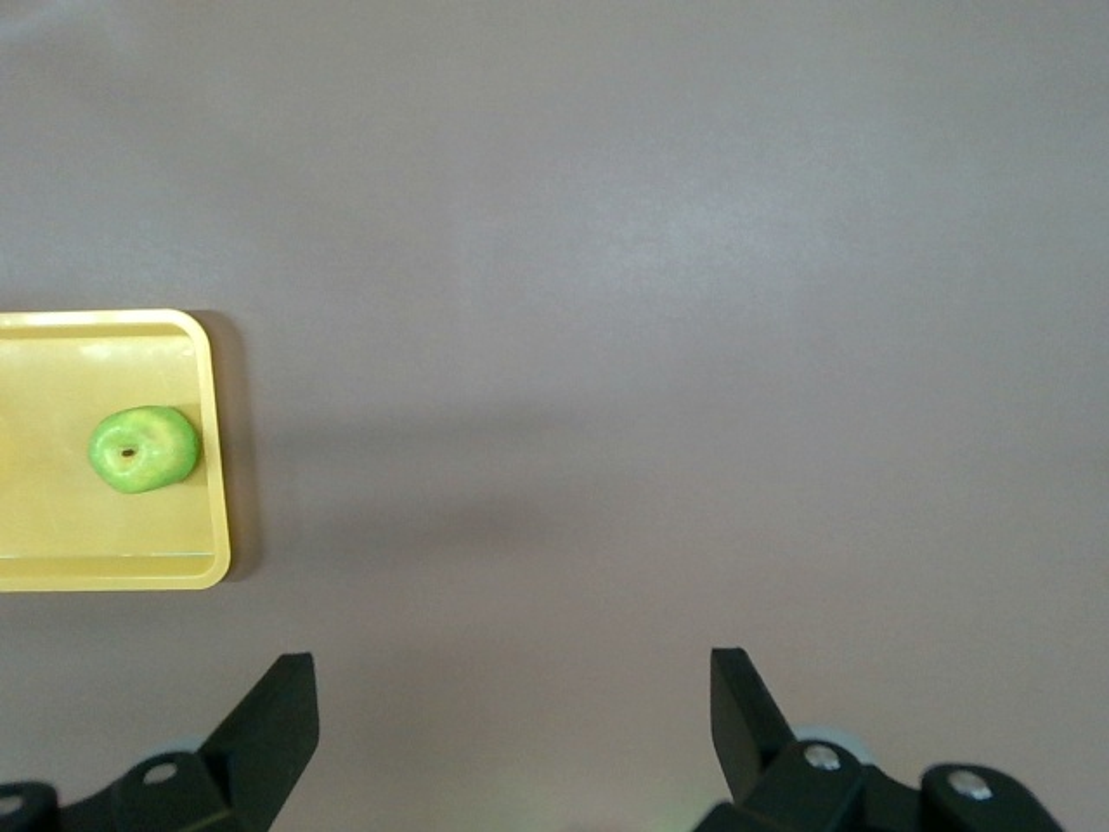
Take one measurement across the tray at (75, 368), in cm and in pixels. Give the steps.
Real size ≈ 26.4 cm
Opposite edges: (115, 311), (115, 588)
Size in the image = 588 - 311 = 277 px
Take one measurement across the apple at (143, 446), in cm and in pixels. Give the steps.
Real size ≈ 7.3 cm
Opposite edges: (132, 408), (155, 488)
Size in the image = √((155 - 132)² + (488 - 408)²) = 83 px
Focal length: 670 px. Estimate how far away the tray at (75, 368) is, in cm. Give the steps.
Distance from the camera = focal length × real size / size in the image = 670 × 26.4 / 277 = 63.9 cm
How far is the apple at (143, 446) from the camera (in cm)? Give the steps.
Distance from the camera = focal length × real size / size in the image = 670 × 7.3 / 83 = 58.9 cm
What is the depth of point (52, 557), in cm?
66.1
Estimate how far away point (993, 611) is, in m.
0.634
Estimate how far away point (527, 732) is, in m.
0.673
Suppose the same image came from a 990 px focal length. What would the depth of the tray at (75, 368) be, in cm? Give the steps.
Distance from the camera = focal length × real size / size in the image = 990 × 26.4 / 277 = 94.4 cm
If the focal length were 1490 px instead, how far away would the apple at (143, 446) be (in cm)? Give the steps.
Distance from the camera = focal length × real size / size in the image = 1490 × 7.3 / 83 = 131.0 cm
